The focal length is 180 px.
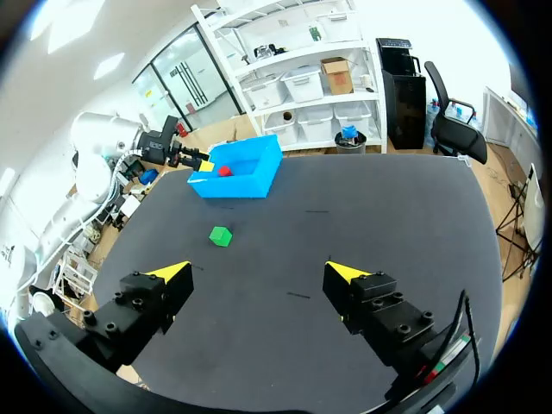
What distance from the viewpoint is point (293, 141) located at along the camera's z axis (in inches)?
62.96

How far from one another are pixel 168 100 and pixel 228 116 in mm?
1630

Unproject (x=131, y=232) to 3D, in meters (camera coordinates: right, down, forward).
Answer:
(-0.527, 0.121, 0.568)

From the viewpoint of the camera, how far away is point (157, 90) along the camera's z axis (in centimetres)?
316.9

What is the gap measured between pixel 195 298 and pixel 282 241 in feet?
0.68

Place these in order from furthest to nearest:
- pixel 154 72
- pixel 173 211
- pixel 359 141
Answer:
pixel 154 72 → pixel 359 141 → pixel 173 211

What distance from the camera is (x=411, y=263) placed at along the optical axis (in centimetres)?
19.7

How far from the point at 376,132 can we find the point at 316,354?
5.313 feet

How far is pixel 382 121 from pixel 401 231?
1.27m

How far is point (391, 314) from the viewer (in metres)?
0.05

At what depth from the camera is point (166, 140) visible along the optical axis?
0.34 m

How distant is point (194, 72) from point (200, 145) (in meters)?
1.71

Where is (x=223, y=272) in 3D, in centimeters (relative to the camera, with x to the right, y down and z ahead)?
(-8.0, 13.5, 32.4)

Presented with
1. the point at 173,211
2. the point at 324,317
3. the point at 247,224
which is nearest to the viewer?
the point at 324,317

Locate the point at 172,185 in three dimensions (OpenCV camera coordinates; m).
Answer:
(-0.381, -0.068, 0.671)

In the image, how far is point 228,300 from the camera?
27.9cm

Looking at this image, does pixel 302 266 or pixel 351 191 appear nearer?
pixel 302 266

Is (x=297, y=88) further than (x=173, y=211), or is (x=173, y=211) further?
(x=297, y=88)

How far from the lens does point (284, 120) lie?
150.8 centimetres

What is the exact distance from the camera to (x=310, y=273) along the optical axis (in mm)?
263

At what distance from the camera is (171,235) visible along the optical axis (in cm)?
45.9

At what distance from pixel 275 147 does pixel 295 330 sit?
40.3cm

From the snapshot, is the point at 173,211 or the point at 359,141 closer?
the point at 173,211
